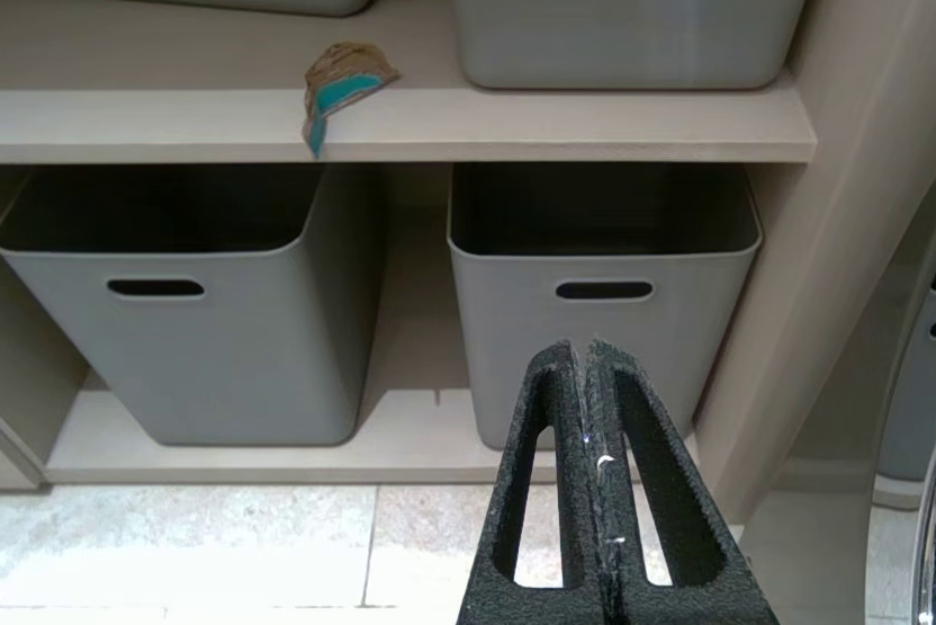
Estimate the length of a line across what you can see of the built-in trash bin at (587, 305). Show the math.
Physical size ≈ 23.5 cm
Endpoints: (459, 305), (734, 305)
Size in the image = 734 − 459 = 275 px
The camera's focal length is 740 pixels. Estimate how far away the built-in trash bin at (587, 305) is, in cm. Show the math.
Depth = focal length × physical size ÷ size in the image = 740 × 23.5 ÷ 275 = 63.2 cm
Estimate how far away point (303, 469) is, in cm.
81.5
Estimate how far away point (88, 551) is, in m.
0.78
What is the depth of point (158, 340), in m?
0.66
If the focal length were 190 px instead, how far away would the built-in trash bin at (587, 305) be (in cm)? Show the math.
Depth = focal length × physical size ÷ size in the image = 190 × 23.5 ÷ 275 = 16.2 cm
